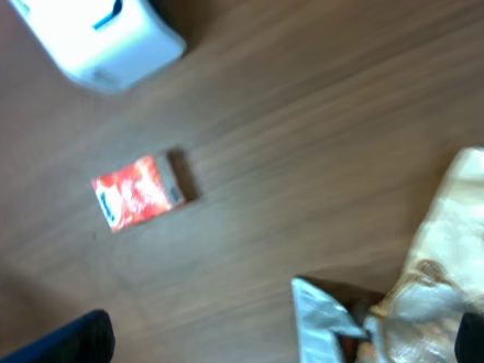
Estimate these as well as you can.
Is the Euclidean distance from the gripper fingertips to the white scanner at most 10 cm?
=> no
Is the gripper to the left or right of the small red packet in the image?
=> right
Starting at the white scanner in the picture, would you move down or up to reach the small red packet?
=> down
